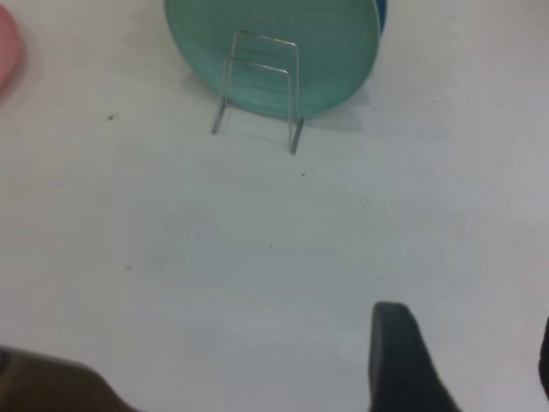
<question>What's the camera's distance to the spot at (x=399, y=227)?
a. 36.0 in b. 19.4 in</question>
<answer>b</answer>
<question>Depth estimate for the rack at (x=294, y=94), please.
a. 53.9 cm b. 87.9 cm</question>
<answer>a</answer>
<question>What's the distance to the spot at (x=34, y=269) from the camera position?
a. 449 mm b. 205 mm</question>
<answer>a</answer>
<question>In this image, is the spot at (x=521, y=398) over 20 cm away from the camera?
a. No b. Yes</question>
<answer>b</answer>
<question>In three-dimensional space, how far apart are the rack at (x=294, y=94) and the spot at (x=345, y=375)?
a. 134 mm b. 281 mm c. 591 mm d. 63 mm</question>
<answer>b</answer>
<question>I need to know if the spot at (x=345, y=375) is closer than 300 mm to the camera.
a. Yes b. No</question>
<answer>b</answer>
